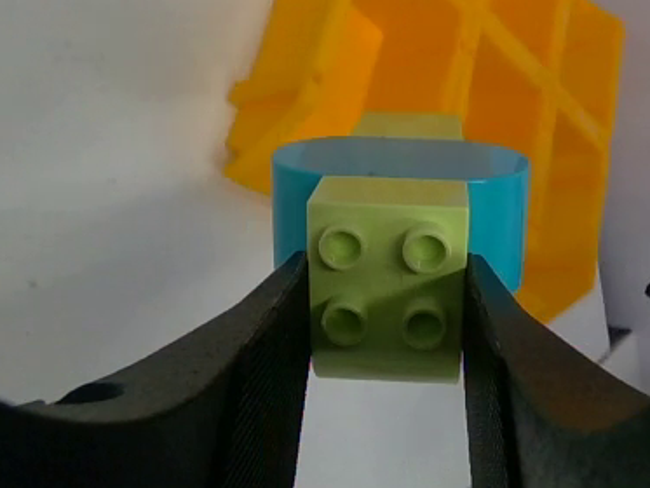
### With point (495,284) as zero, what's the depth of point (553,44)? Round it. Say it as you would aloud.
forty-two centimetres

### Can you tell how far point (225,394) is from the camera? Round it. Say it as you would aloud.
eight centimetres

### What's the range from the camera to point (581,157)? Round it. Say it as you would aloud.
sixty-two centimetres

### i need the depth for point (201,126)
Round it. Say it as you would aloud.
forty-one centimetres

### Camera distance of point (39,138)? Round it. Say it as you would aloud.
thirty-five centimetres

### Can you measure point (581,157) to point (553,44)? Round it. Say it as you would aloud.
thirteen centimetres

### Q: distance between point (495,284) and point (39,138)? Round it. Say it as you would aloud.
twenty-nine centimetres

